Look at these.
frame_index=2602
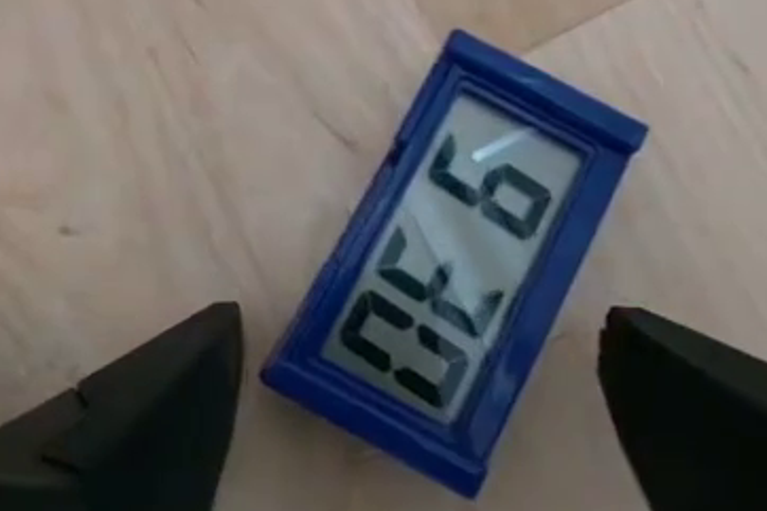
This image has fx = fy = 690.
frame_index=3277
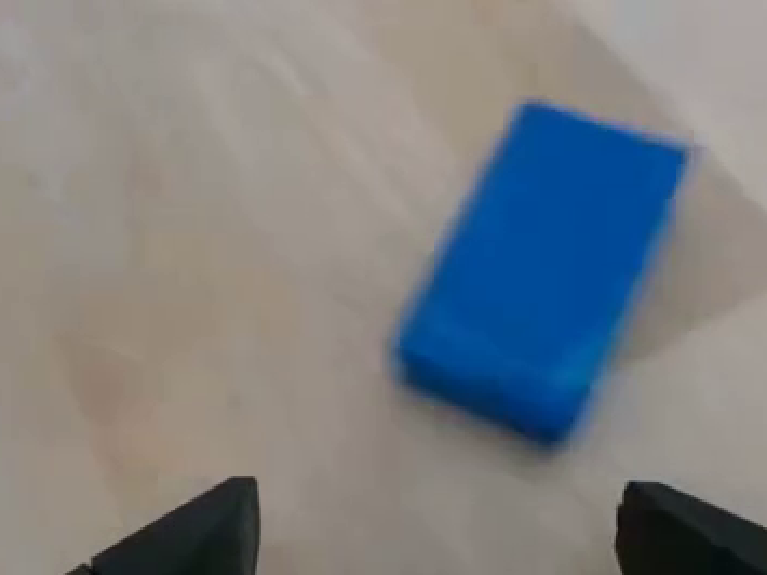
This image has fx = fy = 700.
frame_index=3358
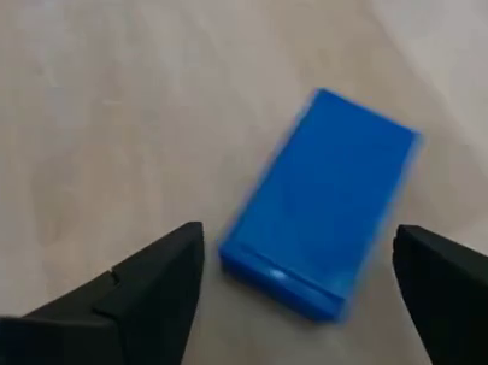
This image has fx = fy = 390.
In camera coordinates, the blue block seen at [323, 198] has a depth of 10.4 cm.
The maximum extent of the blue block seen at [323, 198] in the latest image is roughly 6.1 cm.
